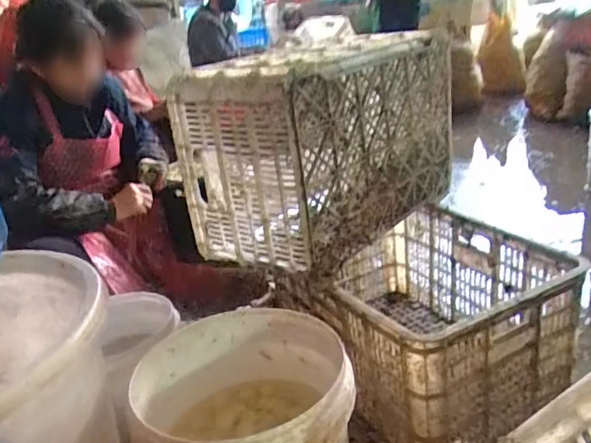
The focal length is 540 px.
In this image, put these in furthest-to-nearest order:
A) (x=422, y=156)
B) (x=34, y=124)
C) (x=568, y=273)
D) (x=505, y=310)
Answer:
(x=34, y=124), (x=422, y=156), (x=568, y=273), (x=505, y=310)

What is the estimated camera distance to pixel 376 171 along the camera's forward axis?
3.581ft

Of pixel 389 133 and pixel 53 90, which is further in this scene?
pixel 53 90

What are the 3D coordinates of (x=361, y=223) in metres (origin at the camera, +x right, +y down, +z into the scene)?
(0.131, 0.003, 1.079)

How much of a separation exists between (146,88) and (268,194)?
178.0cm

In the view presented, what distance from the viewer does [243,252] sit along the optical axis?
1.11 metres

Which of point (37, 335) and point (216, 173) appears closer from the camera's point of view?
point (37, 335)

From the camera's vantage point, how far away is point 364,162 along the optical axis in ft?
3.50

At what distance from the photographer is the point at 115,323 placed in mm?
1278

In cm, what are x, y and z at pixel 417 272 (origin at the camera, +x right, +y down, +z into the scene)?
(33.6, 14.1, 149.5)

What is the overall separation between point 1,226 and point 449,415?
827mm

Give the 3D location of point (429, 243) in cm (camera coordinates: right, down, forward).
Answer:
(34.9, 5.8, 141.1)

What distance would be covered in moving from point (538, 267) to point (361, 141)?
450mm

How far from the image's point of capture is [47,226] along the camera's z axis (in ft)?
4.36

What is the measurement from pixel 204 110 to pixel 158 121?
1241 millimetres

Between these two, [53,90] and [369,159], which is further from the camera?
[53,90]

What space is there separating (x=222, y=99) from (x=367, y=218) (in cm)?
36.5

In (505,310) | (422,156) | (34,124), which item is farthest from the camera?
(34,124)

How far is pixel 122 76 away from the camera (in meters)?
2.39

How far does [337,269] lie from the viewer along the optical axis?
41.42 inches

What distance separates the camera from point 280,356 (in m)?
0.91

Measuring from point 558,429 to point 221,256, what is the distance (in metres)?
0.79

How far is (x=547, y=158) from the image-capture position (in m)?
2.42
